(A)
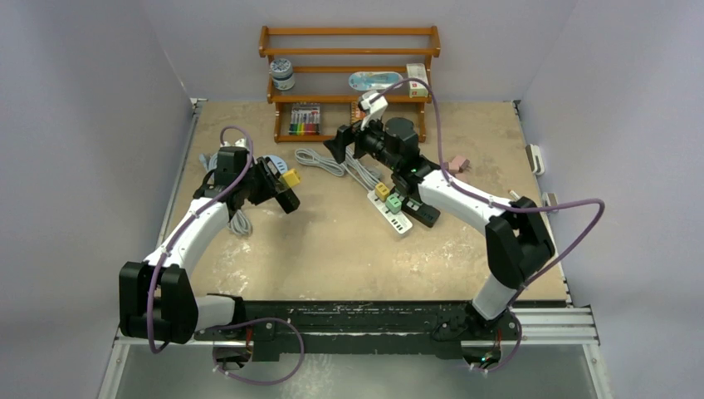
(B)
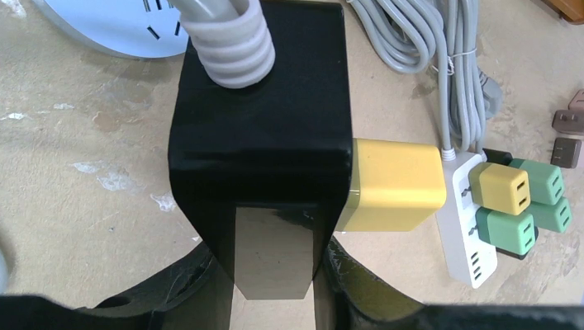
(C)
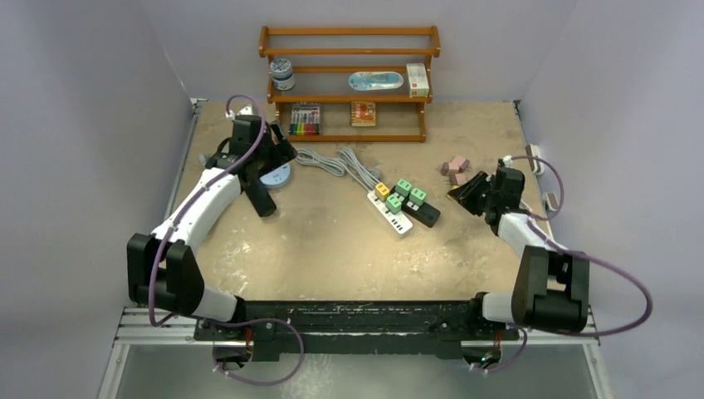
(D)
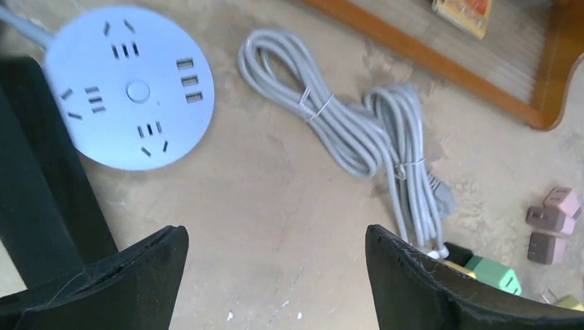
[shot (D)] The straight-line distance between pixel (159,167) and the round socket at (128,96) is 5.2 cm.
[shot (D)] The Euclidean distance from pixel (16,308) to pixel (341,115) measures 27.0 cm.
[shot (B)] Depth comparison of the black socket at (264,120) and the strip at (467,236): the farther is the strip.
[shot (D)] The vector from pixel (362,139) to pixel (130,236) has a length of 20.8 cm.
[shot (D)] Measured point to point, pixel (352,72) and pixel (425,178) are 12.9 cm apart.
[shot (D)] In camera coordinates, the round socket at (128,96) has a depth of 23.6 cm.
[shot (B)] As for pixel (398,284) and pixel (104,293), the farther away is pixel (398,284).
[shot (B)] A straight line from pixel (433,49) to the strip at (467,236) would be 20.3 cm long.
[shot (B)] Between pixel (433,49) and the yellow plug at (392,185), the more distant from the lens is pixel (433,49).
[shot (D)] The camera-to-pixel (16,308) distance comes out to 6.4 cm.
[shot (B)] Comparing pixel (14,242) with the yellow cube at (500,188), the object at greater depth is the yellow cube at (500,188).
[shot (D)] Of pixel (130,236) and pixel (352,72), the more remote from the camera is pixel (352,72).
